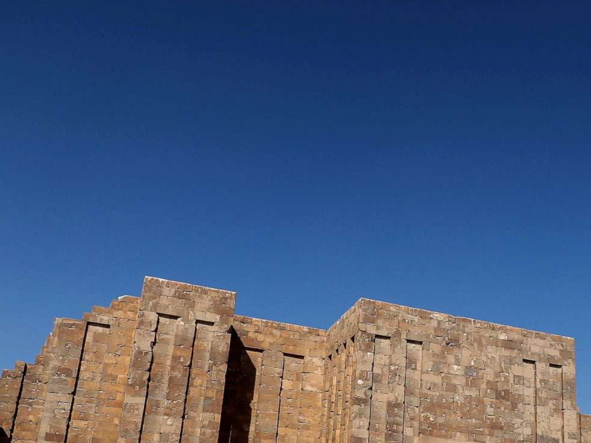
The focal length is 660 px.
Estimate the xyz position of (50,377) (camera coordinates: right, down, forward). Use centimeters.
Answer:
(-726, 504, 2173)

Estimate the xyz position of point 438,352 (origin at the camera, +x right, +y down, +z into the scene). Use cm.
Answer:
(493, 458, 2187)

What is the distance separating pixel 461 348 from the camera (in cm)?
2212

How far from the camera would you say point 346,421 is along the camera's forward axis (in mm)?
20513

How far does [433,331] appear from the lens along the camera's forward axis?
2206 cm

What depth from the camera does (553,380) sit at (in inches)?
888

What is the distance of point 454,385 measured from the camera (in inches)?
848

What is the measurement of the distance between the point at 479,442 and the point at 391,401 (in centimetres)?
356

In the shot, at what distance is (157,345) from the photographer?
21412mm

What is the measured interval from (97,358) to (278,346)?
573cm

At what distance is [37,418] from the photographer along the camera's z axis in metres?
21.4

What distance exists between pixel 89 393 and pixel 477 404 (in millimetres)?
12525

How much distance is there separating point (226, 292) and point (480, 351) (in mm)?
8912

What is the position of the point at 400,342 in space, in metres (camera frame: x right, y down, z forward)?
(3.56, 4.15, 21.55)

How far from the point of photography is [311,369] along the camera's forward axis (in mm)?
23679

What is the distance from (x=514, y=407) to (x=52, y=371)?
15074 millimetres

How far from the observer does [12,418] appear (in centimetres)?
2126

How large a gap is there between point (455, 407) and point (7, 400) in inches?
546
